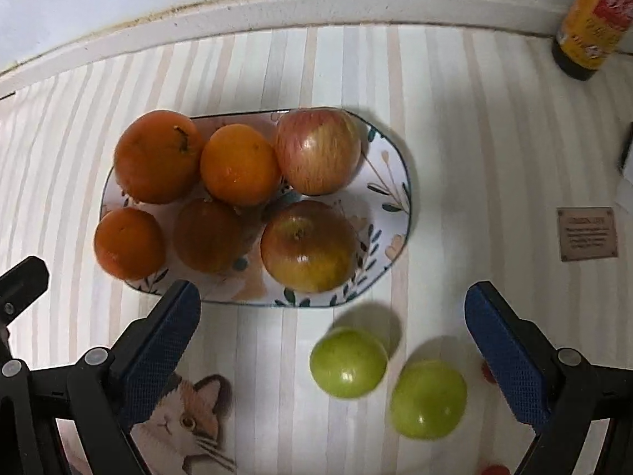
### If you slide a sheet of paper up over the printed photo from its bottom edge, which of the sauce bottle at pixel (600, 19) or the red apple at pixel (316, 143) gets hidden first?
the red apple

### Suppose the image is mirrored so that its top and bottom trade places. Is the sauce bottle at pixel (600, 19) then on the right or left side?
right

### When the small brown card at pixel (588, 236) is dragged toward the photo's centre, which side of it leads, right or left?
left

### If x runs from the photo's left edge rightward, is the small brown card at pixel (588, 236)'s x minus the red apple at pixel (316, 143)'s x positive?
yes

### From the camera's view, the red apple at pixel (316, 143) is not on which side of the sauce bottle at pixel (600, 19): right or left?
right

